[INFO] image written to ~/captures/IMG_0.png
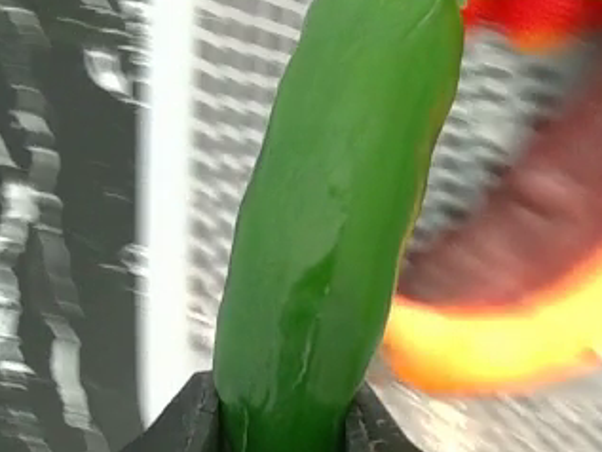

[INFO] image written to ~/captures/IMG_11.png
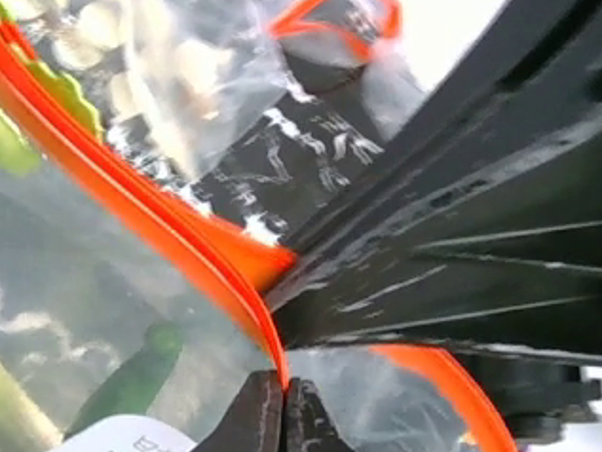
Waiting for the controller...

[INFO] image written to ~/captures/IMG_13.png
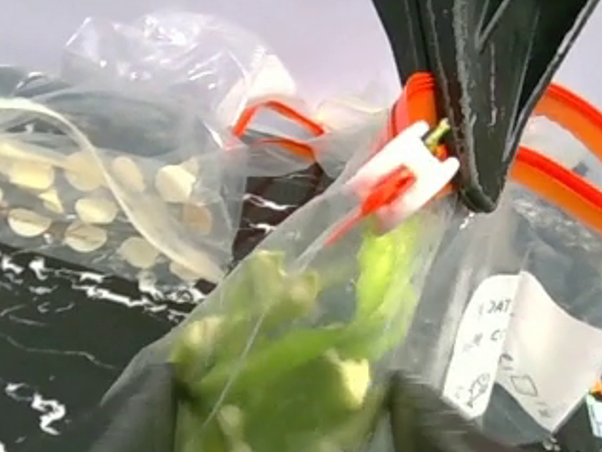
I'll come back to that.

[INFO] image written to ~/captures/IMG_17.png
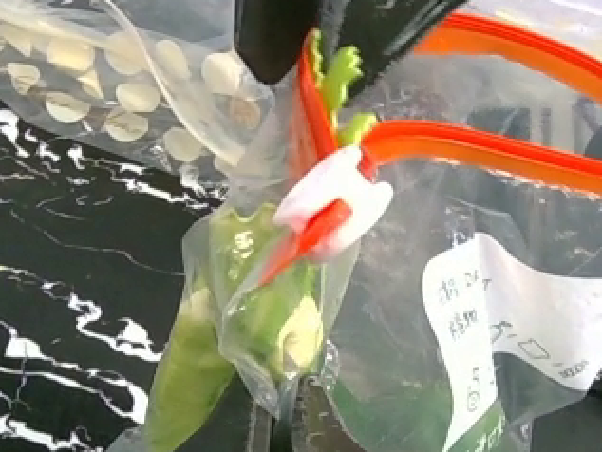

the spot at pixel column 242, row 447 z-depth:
9.9 cm
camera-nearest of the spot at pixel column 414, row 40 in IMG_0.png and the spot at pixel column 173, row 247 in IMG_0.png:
The spot at pixel column 414, row 40 in IMG_0.png
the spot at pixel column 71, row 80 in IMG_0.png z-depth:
40.1 cm
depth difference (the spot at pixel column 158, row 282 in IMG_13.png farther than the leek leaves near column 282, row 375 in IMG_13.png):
41.1 cm
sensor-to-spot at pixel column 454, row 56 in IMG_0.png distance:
14.1 cm
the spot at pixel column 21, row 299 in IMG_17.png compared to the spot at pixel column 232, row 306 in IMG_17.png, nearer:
The spot at pixel column 232, row 306 in IMG_17.png
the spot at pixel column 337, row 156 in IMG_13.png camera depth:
65.4 cm
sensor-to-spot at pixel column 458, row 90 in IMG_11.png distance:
13.4 cm
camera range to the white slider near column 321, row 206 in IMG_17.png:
10.8 cm
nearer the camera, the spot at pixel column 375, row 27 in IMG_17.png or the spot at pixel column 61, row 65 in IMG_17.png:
The spot at pixel column 375, row 27 in IMG_17.png
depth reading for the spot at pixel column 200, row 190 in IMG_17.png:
51.5 cm
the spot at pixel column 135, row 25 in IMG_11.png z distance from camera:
43.9 cm
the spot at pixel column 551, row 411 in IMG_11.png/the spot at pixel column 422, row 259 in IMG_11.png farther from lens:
The spot at pixel column 551, row 411 in IMG_11.png
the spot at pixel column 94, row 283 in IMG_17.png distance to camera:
44.4 cm
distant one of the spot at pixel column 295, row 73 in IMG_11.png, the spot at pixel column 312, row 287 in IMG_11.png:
The spot at pixel column 295, row 73 in IMG_11.png
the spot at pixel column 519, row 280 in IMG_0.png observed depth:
27.9 cm
